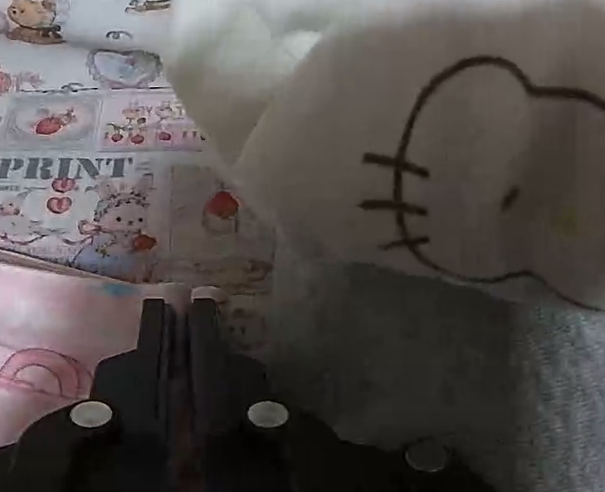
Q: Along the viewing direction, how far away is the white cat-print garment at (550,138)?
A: 2.0in
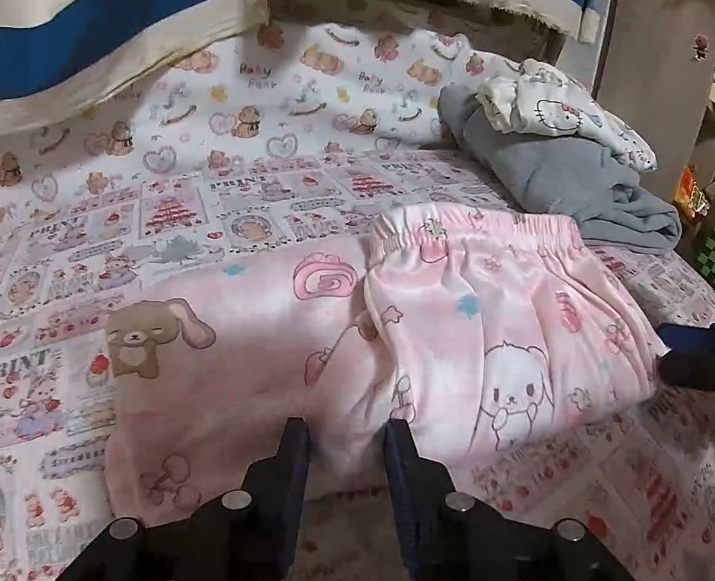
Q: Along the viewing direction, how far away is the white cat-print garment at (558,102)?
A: 11.2in
